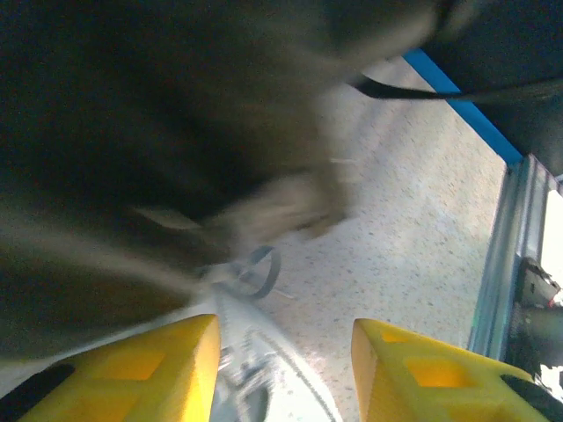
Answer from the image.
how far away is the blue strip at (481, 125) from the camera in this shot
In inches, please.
22.1in or so.
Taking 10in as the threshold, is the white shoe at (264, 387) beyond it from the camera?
no
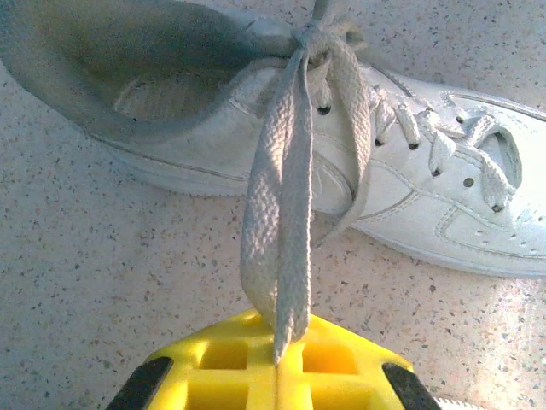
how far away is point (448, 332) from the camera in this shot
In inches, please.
7.0in or so.
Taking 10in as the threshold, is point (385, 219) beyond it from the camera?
no
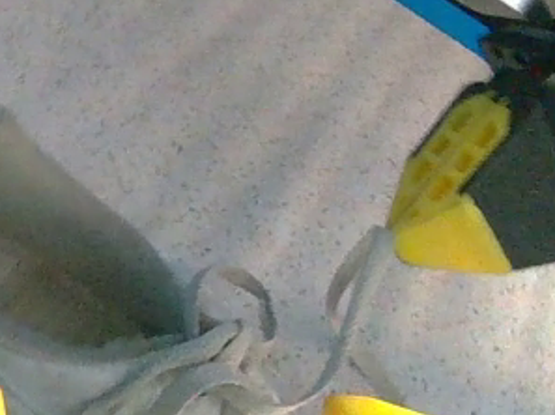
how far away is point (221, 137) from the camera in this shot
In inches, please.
17.0in or so.
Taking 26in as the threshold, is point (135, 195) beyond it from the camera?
no
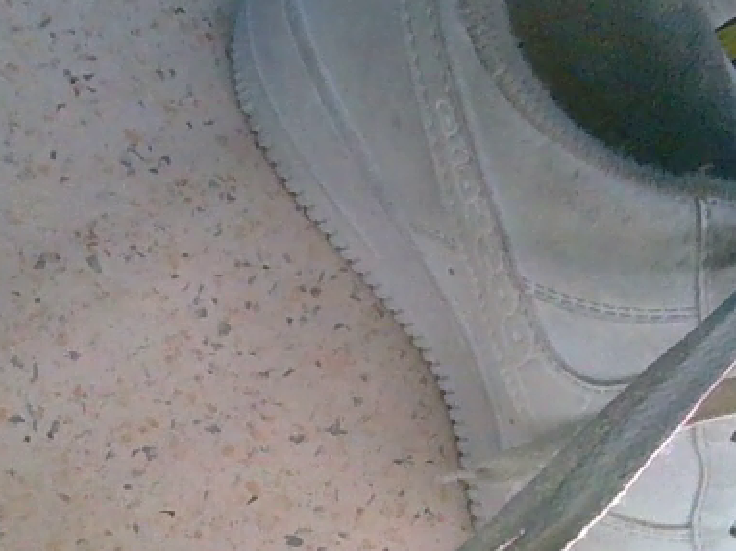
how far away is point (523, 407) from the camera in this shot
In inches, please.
7.5in or so.
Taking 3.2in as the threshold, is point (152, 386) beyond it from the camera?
yes
